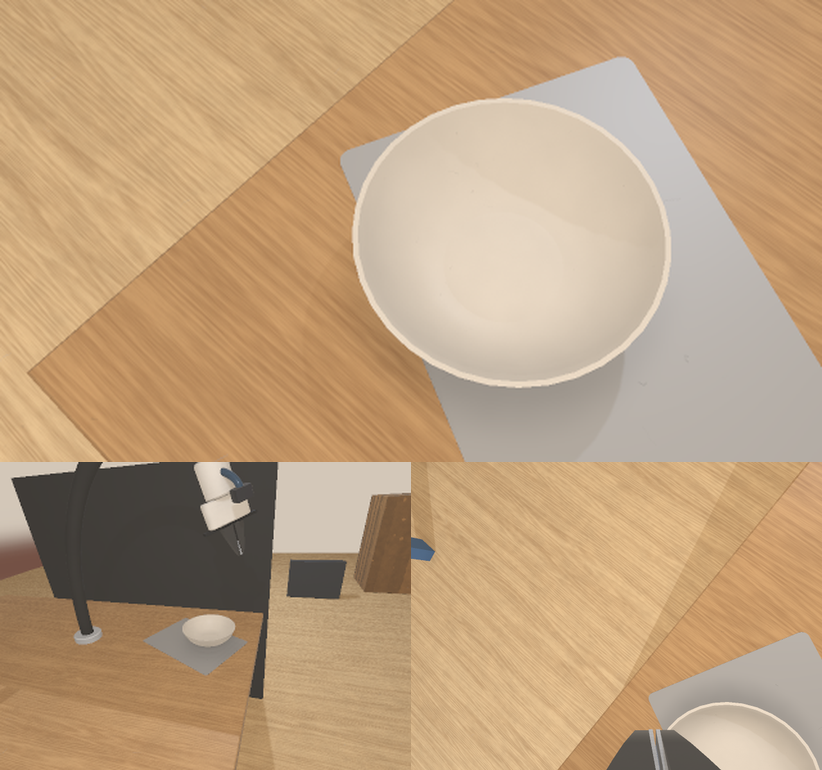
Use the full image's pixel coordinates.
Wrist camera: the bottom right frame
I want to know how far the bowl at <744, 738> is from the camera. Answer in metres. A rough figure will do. 0.39 metres
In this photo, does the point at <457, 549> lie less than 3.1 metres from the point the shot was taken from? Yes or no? Yes
